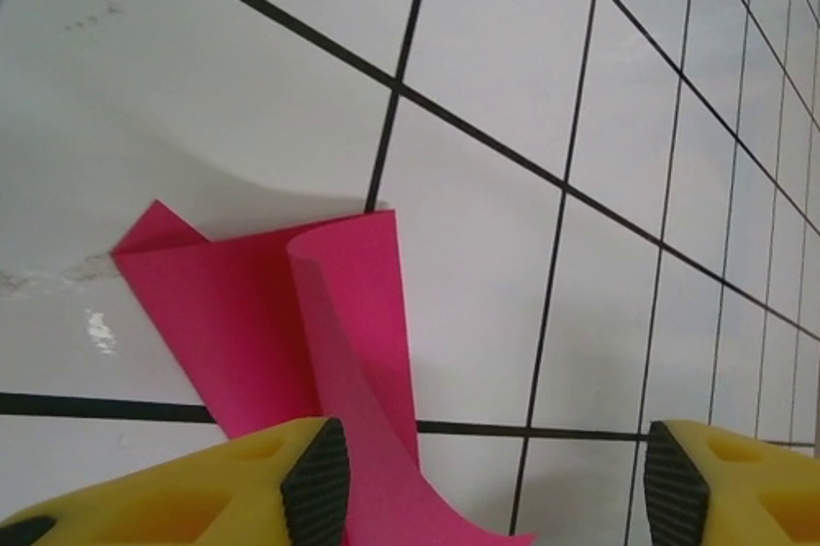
Q: Work out how far left or right the paper at pixel (x=284, y=322) is from the claw. I need it in cm. Just the number. Count left as positive.
A: 5.4
Q: What's the camera depth reading for the paper at pixel (x=284, y=322)? I need it in cm. Just the number.
A: 16.7
